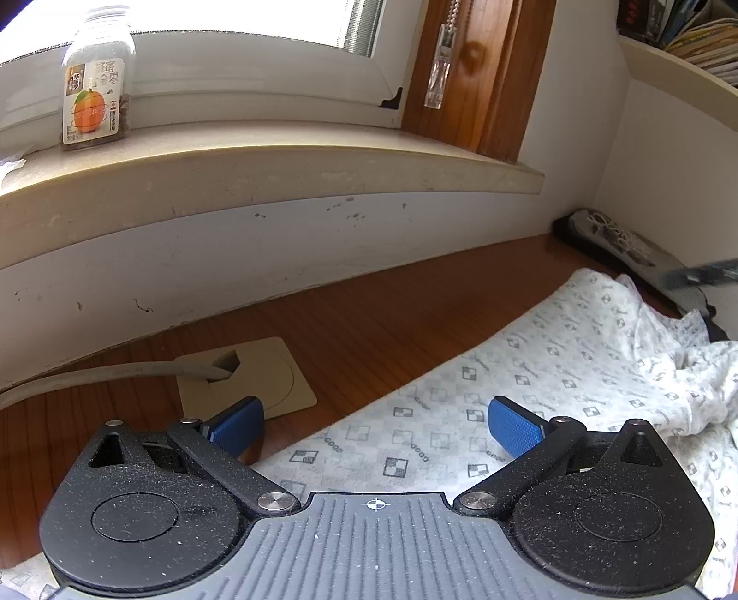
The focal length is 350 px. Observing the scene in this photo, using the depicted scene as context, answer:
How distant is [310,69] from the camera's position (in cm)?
24.0

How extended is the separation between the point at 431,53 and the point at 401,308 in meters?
0.267

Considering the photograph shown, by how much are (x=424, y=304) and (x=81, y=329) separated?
0.783 ft

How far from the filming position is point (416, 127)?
0.329 meters

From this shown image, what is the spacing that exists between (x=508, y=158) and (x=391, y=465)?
1.056 ft

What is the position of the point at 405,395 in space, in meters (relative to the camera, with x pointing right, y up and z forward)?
(0.015, -0.040, 0.172)

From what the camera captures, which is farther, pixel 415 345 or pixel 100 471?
pixel 415 345

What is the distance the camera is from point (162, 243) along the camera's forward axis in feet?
0.509

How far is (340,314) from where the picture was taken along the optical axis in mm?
234

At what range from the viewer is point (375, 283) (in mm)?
279

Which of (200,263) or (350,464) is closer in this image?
(350,464)

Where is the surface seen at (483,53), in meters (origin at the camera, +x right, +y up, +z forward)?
(0.102, 0.250, 0.247)

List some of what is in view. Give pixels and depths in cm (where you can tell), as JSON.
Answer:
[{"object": "beige cable cover plate", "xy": [251, 380]}, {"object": "brown wooden desk", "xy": [369, 323], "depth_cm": 23.5}, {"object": "bottle", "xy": [94, 83]}, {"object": "shelf", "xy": [680, 75]}, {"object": "blurred dark bar", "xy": [701, 274]}]

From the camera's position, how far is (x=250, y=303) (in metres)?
0.221

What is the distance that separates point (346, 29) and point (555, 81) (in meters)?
0.265

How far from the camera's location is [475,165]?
0.246m

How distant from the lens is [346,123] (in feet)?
0.968

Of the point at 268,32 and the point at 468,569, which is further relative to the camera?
the point at 268,32
